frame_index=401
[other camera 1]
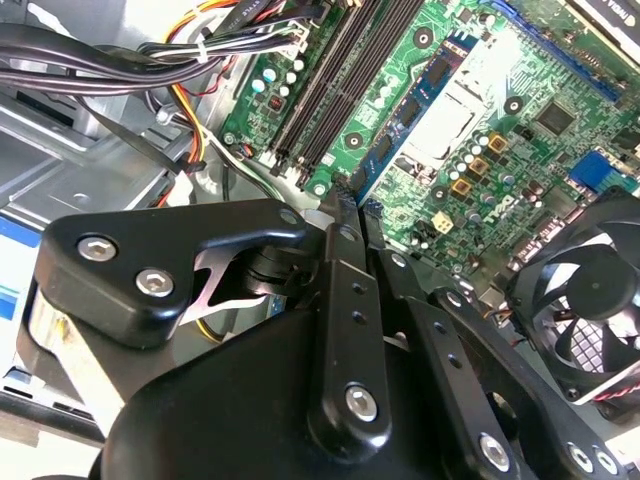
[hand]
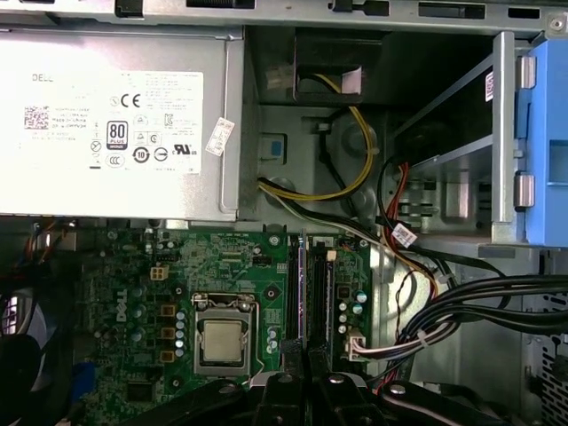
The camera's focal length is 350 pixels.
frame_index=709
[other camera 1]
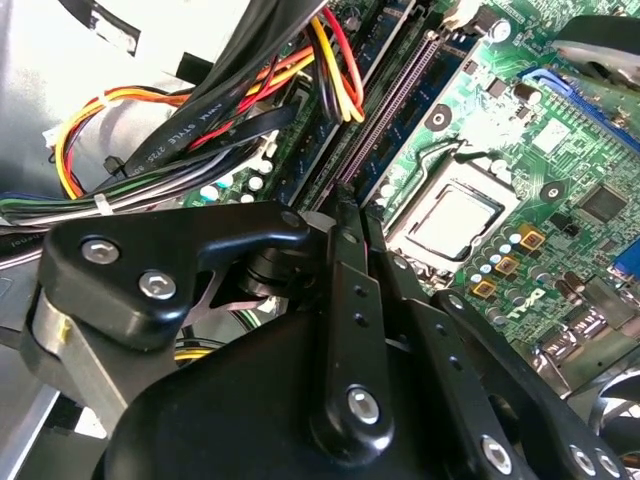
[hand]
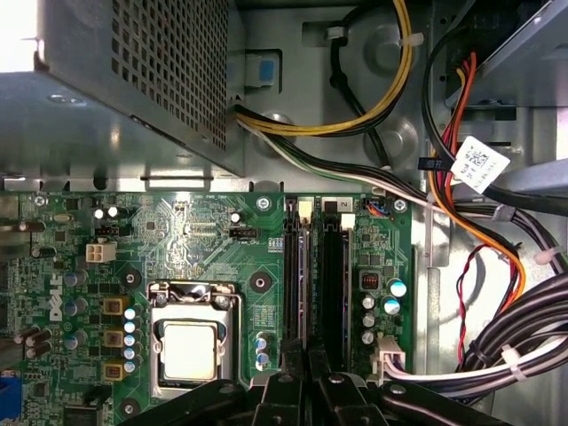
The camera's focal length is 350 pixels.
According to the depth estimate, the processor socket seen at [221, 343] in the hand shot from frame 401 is 28 cm from the camera.
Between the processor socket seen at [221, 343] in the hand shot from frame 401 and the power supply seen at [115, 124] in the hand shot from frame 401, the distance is 19 cm.
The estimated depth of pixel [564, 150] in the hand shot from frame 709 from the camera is 18 cm.
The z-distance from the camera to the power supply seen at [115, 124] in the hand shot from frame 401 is 15 cm.
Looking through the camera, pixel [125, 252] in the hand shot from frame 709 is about 20 cm away.
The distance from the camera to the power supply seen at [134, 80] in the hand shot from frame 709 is 8 cm.
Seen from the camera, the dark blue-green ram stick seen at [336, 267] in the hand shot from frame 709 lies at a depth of 18 cm.
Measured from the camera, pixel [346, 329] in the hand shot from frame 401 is 28 cm away.
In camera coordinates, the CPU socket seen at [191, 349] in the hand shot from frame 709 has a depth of 19 cm.
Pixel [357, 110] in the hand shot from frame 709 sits 19 cm from the camera.
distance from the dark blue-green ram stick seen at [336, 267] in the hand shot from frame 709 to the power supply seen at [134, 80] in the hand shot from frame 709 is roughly 13 cm
